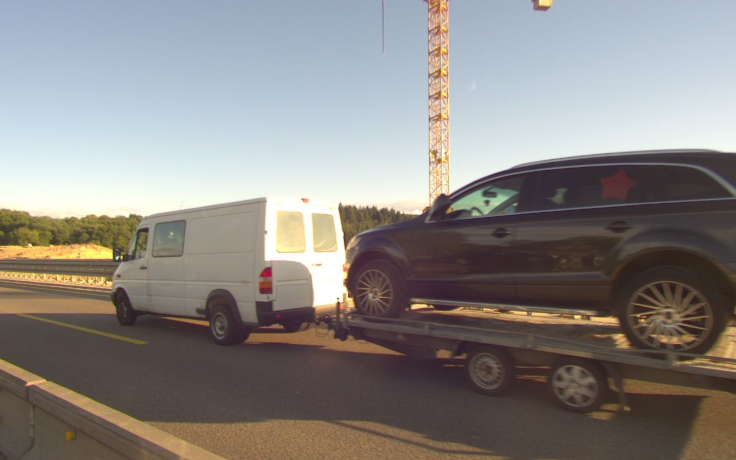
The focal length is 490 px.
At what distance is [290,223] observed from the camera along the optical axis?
6859 mm

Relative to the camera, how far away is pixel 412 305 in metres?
6.32

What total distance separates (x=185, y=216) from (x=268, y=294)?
2.70 metres

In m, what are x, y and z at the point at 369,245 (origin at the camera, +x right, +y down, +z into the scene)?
(0.01, 0.21, 6.95)

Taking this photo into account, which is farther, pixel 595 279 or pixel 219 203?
pixel 219 203

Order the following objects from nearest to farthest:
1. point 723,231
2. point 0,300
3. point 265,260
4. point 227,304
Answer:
point 723,231, point 265,260, point 227,304, point 0,300

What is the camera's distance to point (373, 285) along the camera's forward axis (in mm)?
6971

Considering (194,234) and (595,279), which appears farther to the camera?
(194,234)

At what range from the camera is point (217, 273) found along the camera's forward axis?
25.5 feet

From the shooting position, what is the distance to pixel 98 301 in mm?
15030

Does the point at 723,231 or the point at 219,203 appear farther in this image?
the point at 219,203

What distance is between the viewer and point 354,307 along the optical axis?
6602 mm

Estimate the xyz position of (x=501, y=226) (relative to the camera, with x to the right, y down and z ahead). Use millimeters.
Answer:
(1310, -28, 4968)

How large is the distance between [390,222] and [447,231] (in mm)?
2324

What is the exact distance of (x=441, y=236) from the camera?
5.78 metres

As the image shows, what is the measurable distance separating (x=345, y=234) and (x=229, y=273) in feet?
7.27

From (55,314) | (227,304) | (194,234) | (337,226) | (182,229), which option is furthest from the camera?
(55,314)

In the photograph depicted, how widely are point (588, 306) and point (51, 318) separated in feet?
37.4

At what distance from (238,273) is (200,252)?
1334 mm

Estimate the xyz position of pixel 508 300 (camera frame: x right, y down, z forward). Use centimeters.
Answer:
(137, 68, 492)

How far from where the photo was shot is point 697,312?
400 cm

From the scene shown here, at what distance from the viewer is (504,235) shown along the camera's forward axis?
503 cm

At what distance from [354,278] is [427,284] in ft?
3.74
